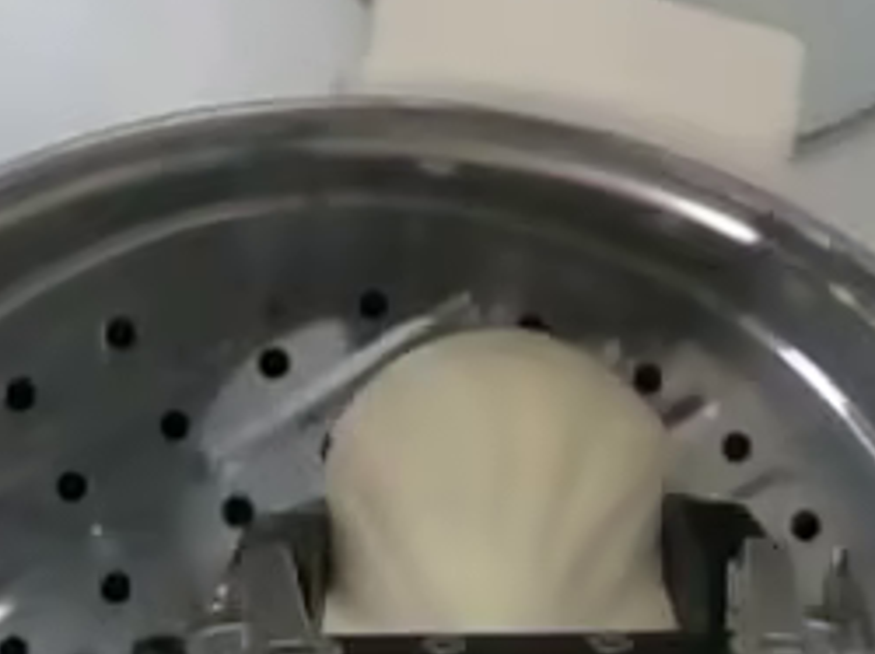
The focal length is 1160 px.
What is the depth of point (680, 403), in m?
0.264
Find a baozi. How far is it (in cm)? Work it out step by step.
Position in the image: (491, 480)
Opposite edges: (328, 484), (667, 477)
Size in the image = sqrt((667 - 328)^2 + (484 - 477)^2) = 339 px
Physical size ≈ 6.8 cm
Depth = focal length * physical size / size in the image = 1160 * 6.8 / 339 = 23.3 cm
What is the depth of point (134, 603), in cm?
25.3
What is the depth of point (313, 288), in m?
0.262
